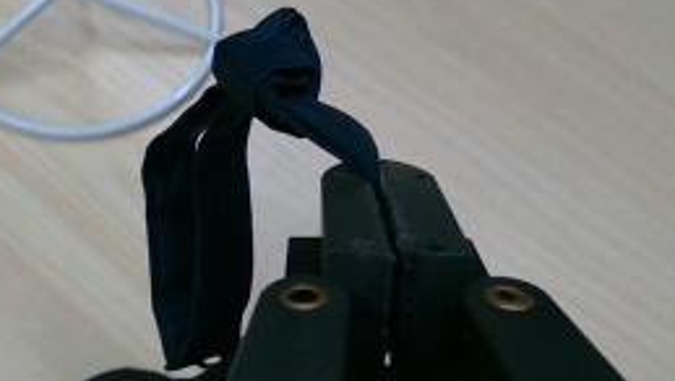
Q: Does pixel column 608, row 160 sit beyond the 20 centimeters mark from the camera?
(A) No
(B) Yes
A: (B) Yes
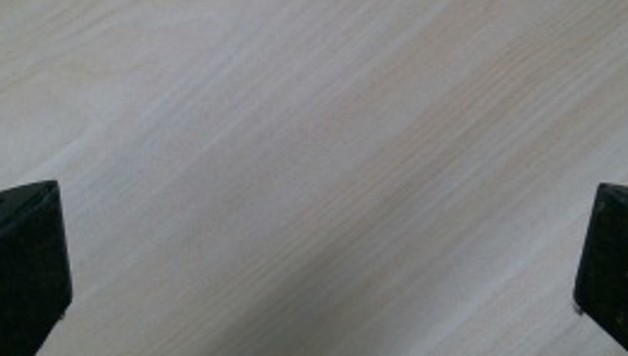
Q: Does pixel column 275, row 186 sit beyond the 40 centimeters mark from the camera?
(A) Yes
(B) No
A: (B) No
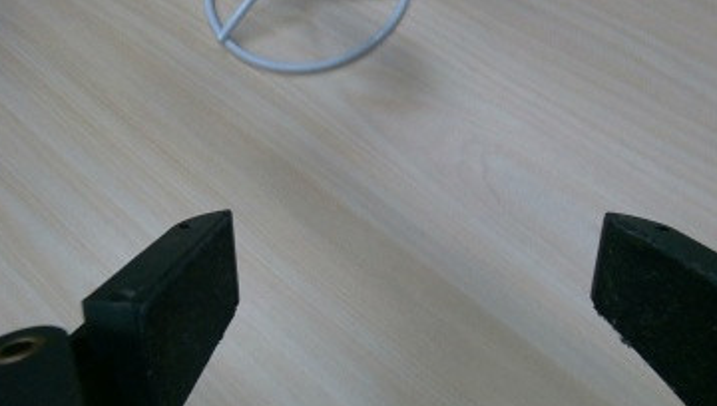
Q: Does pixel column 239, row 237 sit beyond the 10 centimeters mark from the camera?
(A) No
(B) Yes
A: (B) Yes
